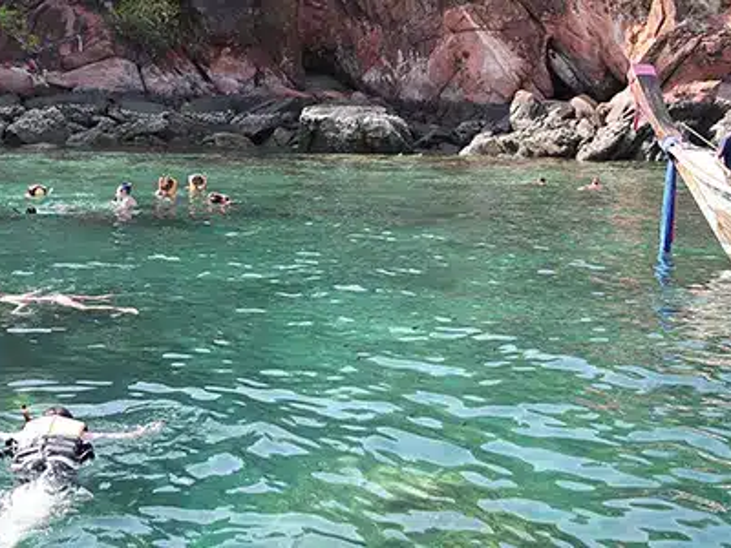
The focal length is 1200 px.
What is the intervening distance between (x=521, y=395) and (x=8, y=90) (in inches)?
1689

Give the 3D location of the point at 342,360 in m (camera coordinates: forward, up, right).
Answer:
(11.36, -0.82, -0.22)

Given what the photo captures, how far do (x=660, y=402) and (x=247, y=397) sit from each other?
3.40m

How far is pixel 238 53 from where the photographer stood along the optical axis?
5541 cm

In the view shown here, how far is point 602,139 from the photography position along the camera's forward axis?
1634 inches

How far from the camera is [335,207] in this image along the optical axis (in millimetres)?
25615

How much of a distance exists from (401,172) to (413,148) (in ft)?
33.1

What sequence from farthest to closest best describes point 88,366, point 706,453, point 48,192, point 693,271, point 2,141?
point 2,141 → point 48,192 → point 693,271 → point 88,366 → point 706,453

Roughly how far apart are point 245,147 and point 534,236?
82.5 feet

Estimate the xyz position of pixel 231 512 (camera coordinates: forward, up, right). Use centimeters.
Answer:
(745, -149, -84)

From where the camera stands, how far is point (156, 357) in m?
11.3

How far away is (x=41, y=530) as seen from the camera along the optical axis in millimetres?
6934

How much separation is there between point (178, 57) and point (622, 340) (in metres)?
43.9

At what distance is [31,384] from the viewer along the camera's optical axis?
10.0m

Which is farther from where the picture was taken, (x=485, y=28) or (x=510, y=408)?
(x=485, y=28)

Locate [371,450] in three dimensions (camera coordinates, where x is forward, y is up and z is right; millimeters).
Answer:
(8729, -1270, 39)

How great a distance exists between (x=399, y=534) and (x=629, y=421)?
311 cm

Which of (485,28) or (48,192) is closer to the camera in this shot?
(48,192)

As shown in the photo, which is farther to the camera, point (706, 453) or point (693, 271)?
point (693, 271)

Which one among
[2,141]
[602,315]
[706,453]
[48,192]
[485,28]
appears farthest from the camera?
[485,28]

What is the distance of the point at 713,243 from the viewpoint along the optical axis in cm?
2107

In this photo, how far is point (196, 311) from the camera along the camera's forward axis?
13.6 metres

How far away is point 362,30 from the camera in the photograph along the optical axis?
185 ft
